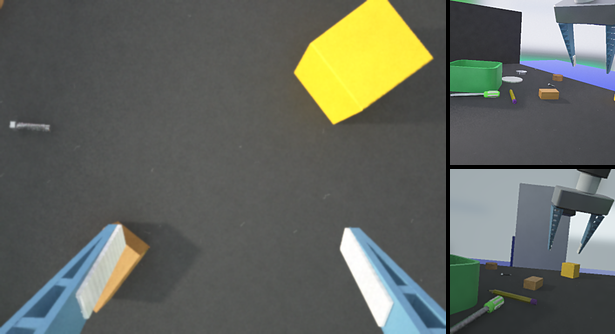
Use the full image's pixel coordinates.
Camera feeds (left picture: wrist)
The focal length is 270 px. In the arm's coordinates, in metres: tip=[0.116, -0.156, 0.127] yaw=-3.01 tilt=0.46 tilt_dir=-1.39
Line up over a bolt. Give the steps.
Bolt: at (21, 125)
Going straight down, the gripper lands at: (235, 205)
Offset right in the image ~ -0.169 m
Offset up in the image ~ 0.061 m
Image right, in the arm's axes = (cos(yaw), sin(yaw)) = (cos(-3.01), sin(-3.01)) = (-0.991, -0.131)
Image up, in the arm's axes = (-sin(yaw), cos(yaw)) = (0.131, -0.991)
Move = offset right * image right + offset up * image up = -0.169 * (-0.991, -0.131) + 0.061 * (0.131, -0.991) = (0.175, -0.038) m
New position = tip + move = (0.116, -0.156) + (0.175, -0.038) = (0.291, -0.194) m
Distance to move = sqrt(0.175**2 + (-0.038)**2) = 0.179 m
Lined up already (within 0.02 m)? 0.179 >= 0.02, so no
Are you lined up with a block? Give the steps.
Block: at (360, 60)
Going straight down, the gripper lands at: (235, 205)
Offset right in the image ~ 0.071 m
Offset up in the image ~ 0.089 m
Image right, in the arm's axes = (cos(yaw), sin(yaw)) = (cos(-3.01), sin(-3.01)) = (-0.991, -0.131)
Image up, in the arm's axes = (-sin(yaw), cos(yaw)) = (0.131, -0.991)
Move = offset right * image right + offset up * image up = 0.071 * (-0.991, -0.131) + 0.089 * (0.131, -0.991) = (-0.059, -0.098) m
New position = tip + move = (0.116, -0.156) + (-0.059, -0.098) = (0.057, -0.254) m
Distance to move = sqrt((-0.059)**2 + (-0.098)**2) = 0.114 m
Lined up (within 0.02 m)? 0.114 >= 0.02, so no
